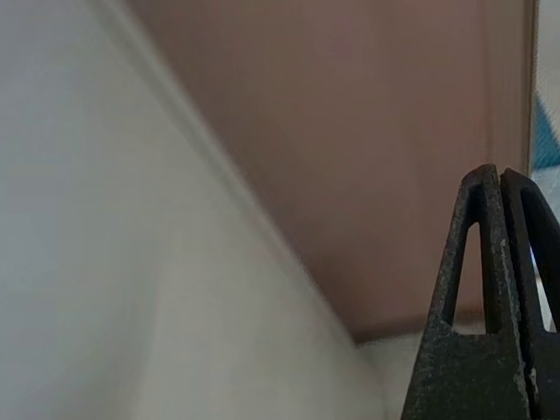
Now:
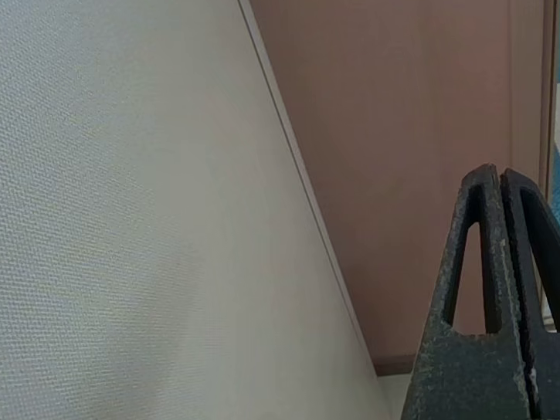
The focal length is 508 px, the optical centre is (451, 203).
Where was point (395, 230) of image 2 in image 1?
[362, 216]
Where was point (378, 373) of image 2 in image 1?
[357, 343]
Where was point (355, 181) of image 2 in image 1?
[310, 175]
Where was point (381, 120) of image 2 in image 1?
[330, 112]
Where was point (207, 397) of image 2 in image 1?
out of view
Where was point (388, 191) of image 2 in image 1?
[348, 180]
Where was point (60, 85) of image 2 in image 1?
out of view
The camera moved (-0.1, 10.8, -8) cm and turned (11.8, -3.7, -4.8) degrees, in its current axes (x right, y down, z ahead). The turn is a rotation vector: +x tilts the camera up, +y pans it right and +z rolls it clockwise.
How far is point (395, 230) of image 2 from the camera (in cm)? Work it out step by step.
In image 1: (362, 216)
Lens distortion: small
With the camera's turn undone = (362, 216) rotated by (-11.8, 3.7, 4.8) degrees = (389, 316)
Parallax in y = 316 - 230 = 86 px
Pixels from centre = 316 - 203 = 113 px
Depth = (focal length × move down - pixels from centre × move ahead) / parallax = (508 × 10.8 - 113 × (-8)) / 86 = (5486.4 - (-904)) / 86 = 6390.4 / 86 = 74.3 cm
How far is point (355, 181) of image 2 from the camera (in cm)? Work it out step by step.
In image 1: (310, 175)
Lens distortion: small
With the camera's turn undone = (310, 175) rotated by (-11.8, 3.7, 4.8) degrees = (342, 269)
Parallax in y = 269 - 181 = 88 px
Pixels from centre = 269 - 203 = 66 px
Depth = (focal length × move down - pixels from centre × move ahead) / parallax = (508 × 10.8 - 66 × (-8)) / 88 = (5486.4 - (-528)) / 88 = 6014.4 / 88 = 68.3 cm
